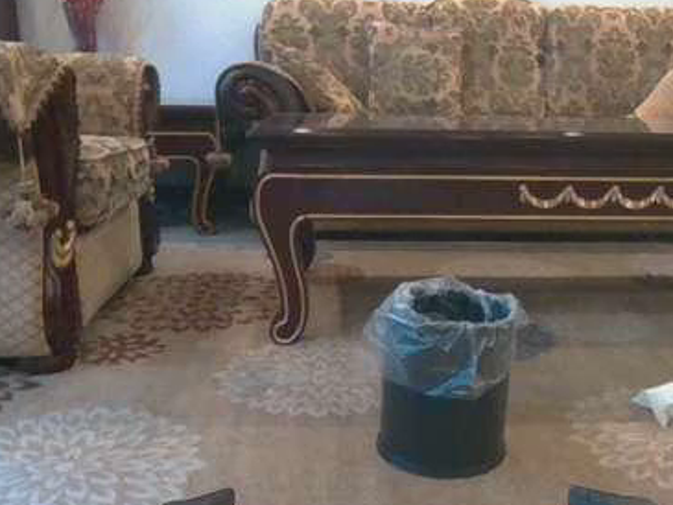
**The table near <603, 181> is how far from the camera? (in meters) Round it.**
Around 1.7 metres.

**Give me the depth of the bin near <441, 375>. (in meters) Round it.**
Around 1.1 metres.

**Camera-to-spot at pixel <203, 41> range? (in meters) Round it.**
Around 3.6 metres.

**depth check: the spot at pixel <592, 264> vs the spot at pixel <17, 65>, which is farther**
The spot at pixel <592, 264>.

**Next: depth of the spot at pixel <353, 52> minus depth of the spot at pixel <299, 227>. (in meters) Round it.**
Around 1.6 metres.

**Depth to the spot at pixel <583, 140>, please. (in meters) Round it.**
Around 1.7 metres.

